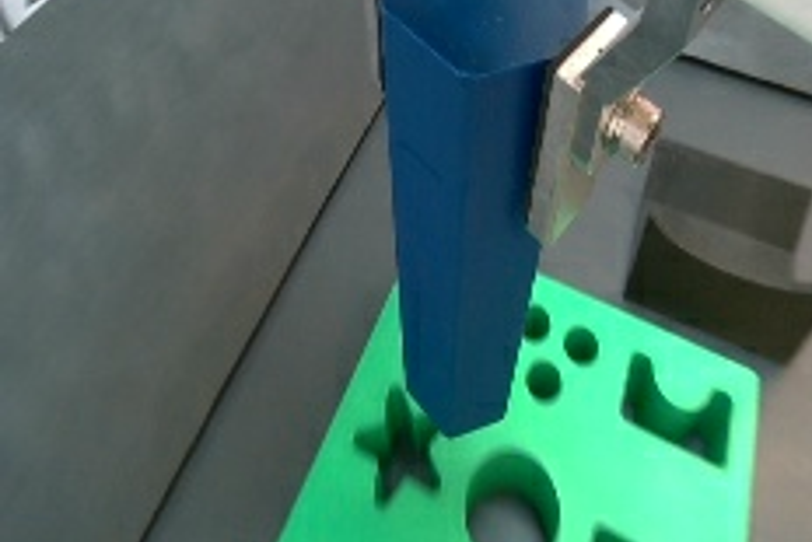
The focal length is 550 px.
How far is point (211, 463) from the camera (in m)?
0.37
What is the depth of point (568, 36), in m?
0.12
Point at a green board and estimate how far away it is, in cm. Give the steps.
Position in the image: (621, 459)
Edges: (309, 479), (750, 479)
Span in pixels = 750 - 309 = 441 px
Physical span ≈ 25.0 cm
Depth = focal length · physical span / span in pixels = 550 · 25.0 / 441 = 31.2 cm
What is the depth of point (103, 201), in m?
0.33
